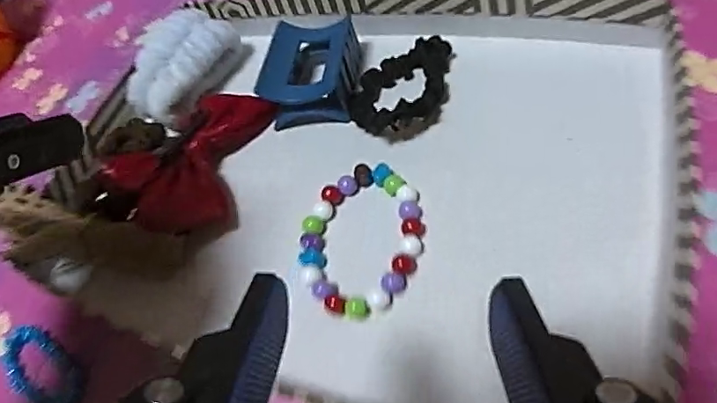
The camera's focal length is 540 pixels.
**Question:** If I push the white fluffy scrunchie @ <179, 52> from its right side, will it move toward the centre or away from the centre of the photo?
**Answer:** Away from the centre.

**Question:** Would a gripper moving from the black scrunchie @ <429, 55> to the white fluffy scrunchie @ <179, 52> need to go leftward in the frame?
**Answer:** Yes.

